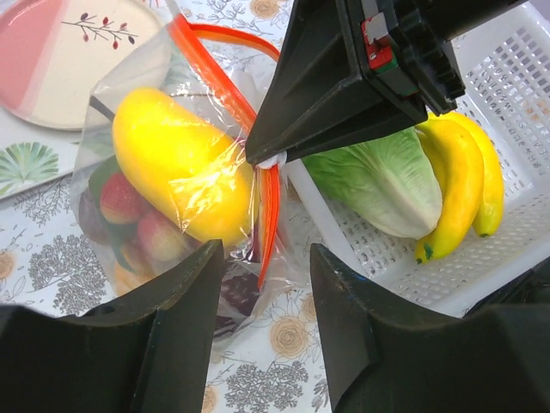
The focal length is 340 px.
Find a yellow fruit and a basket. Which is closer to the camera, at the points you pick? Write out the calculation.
Yellow fruit: at (184, 165), depth ≈ 18.5 cm
Basket: at (503, 56), depth ≈ 41.2 cm
Compare the depths: 18.5 < 41.2
Answer: yellow fruit
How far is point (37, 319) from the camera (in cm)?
3.7
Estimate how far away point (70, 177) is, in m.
0.375
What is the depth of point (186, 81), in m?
0.192
